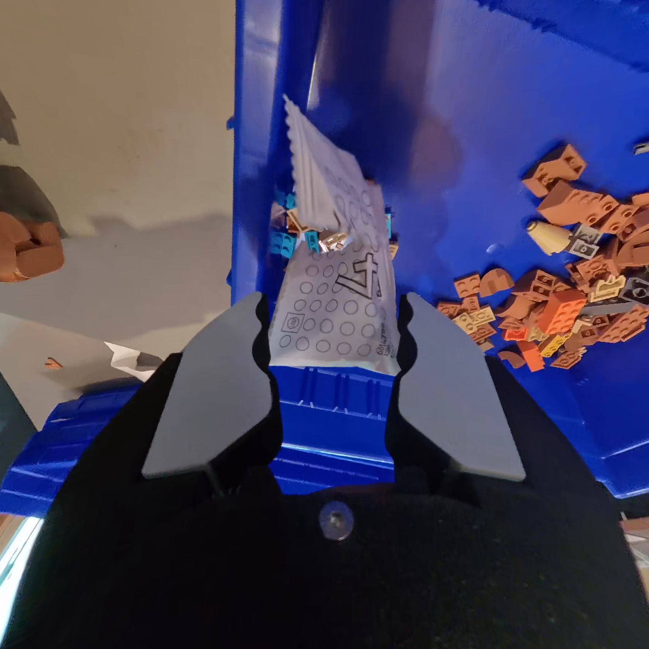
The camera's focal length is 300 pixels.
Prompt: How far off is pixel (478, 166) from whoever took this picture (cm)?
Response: 14.8 centimeters.

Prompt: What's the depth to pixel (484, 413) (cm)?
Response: 7.2 centimeters.

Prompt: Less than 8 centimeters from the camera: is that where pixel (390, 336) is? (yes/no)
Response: No.

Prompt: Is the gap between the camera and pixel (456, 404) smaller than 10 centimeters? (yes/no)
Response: Yes.

